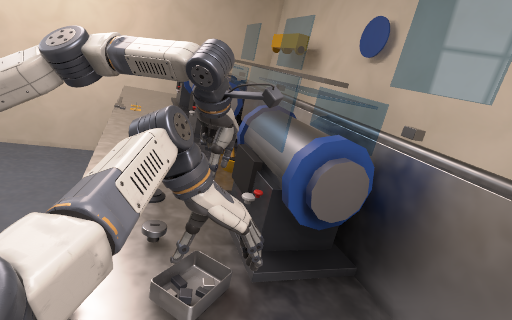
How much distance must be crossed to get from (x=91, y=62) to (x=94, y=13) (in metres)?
3.585

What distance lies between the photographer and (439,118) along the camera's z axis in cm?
179.4

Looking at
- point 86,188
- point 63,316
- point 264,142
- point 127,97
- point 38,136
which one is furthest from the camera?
point 38,136

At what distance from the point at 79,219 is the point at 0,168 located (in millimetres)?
3614

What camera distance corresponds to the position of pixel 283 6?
4011 millimetres

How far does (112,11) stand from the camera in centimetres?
343.4

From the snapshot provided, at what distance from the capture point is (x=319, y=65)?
120.55 inches

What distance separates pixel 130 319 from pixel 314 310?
422 mm

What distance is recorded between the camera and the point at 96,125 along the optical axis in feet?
12.447

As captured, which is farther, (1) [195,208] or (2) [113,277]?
(2) [113,277]

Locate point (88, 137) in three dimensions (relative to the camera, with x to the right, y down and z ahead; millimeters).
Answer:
(-2113, -284, 3812)

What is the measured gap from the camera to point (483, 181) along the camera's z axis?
0.630 meters

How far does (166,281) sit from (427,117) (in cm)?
180.4

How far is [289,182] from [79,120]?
377.0cm

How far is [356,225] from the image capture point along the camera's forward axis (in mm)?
926

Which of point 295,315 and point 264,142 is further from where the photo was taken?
point 264,142

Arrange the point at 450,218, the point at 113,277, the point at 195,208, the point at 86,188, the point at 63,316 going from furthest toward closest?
the point at 113,277 → the point at 450,218 → the point at 195,208 → the point at 86,188 → the point at 63,316

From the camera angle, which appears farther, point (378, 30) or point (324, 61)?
point (324, 61)

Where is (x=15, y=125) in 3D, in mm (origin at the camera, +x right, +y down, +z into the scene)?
(-2796, -401, 3514)

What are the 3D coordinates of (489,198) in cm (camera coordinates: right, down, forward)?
(45.7, 7.5, 59.1)

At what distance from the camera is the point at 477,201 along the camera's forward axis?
2.005 ft

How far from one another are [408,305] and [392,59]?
189.9 centimetres

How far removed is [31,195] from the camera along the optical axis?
8.586ft
